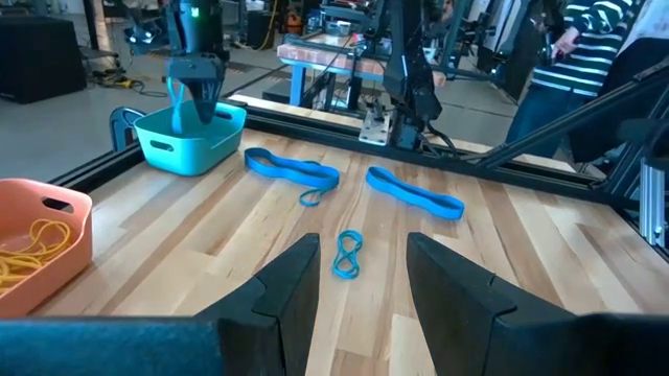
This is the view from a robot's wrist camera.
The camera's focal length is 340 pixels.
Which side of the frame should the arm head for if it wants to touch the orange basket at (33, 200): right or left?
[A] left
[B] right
[A]
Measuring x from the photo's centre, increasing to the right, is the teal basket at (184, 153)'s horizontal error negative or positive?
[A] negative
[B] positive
[A]
